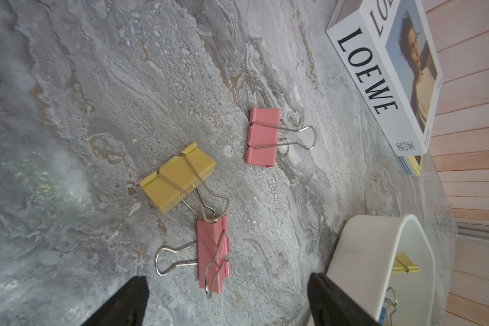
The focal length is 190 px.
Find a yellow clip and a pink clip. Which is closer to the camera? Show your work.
Yellow clip: pixel (162, 192), depth ≈ 12.6 cm
Pink clip: pixel (261, 134), depth ≈ 17.4 cm
Comparison: 12.6 < 17.4
Answer: yellow clip
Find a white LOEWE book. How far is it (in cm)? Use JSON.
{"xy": [378, 32], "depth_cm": 23.2}
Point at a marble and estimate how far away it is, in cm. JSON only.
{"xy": [96, 83], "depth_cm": 12.1}
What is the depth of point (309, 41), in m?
0.227
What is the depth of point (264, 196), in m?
0.191
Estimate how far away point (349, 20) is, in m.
0.221
